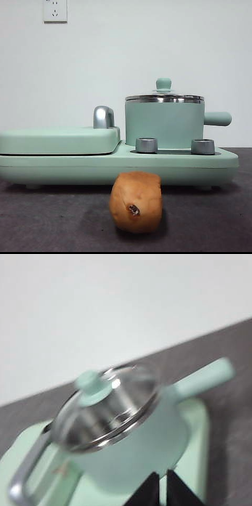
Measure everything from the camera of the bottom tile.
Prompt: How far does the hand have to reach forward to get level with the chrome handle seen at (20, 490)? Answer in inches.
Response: 9.0in

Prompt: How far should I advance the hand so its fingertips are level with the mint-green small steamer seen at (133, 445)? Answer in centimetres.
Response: 21.5cm

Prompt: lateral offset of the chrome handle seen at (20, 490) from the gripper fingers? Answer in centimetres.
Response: Left 17.0cm

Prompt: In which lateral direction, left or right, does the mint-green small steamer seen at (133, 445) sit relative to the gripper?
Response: Left

